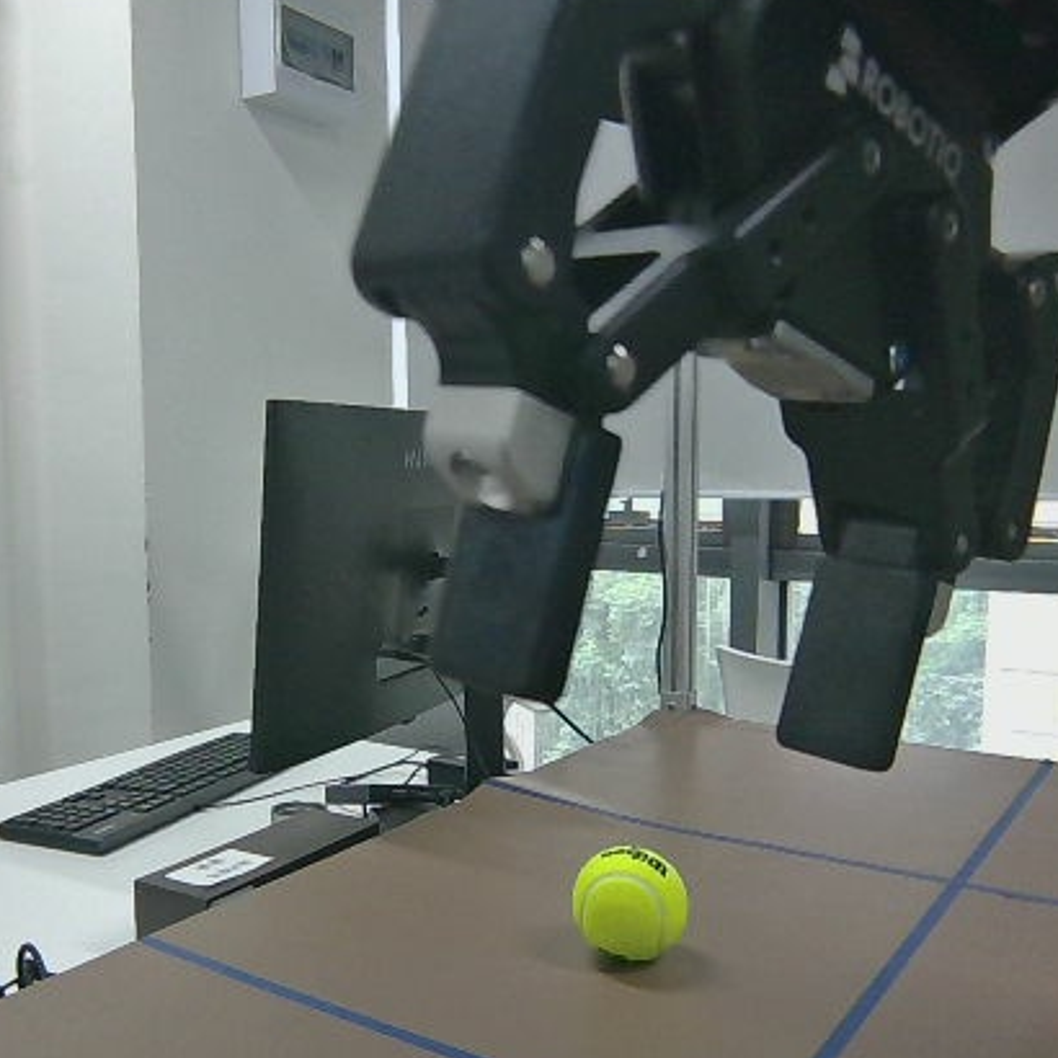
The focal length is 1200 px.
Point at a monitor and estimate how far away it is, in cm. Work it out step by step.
Pixel: (362, 514)
Opposite edges: (377, 732), (392, 410)
Size in pixels = sqrt((392 - 377)^2 + (732 - 410)^2) = 322 px
True size ≈ 31.3 cm
Distance from the camera = focal length * true size / size in pixels = 1200 * 31.3 / 322 = 116.6 cm
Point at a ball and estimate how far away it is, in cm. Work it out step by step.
Pixel: (630, 901)
Opposite edges: (630, 845), (630, 961)
Size in pixels = 961 - 845 = 116 px
True size ≈ 6.7 cm
Distance from the camera = focal length * true size / size in pixels = 1200 * 6.7 / 116 = 69.3 cm
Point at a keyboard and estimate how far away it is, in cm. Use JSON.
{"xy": [127, 806], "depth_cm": 130.0}
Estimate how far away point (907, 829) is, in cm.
95.8
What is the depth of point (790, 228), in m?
0.177
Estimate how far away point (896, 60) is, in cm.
18.7
